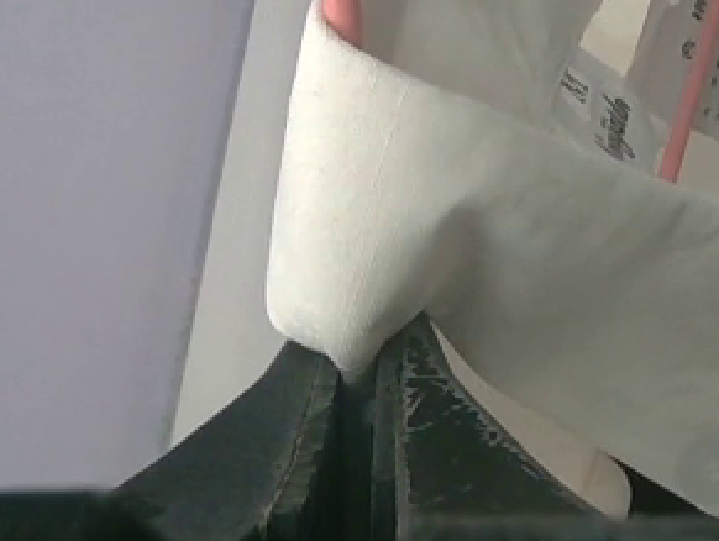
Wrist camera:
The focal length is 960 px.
What's the range from the camera to the spot at pixel 421,482? In centimetres, please.
Answer:
8.0 centimeters
Guess how far the spot at pixel 487,386 is from the lens. In centimetres, please.
Answer:
13.5 centimeters
Tell me the distance from the viewpoint to the spot at pixel 685,20. In centimetres, please.
Answer:
19.1 centimeters
Less than 20 centimeters from the camera: is that where the spot at pixel 408,226 is?
Answer:
Yes
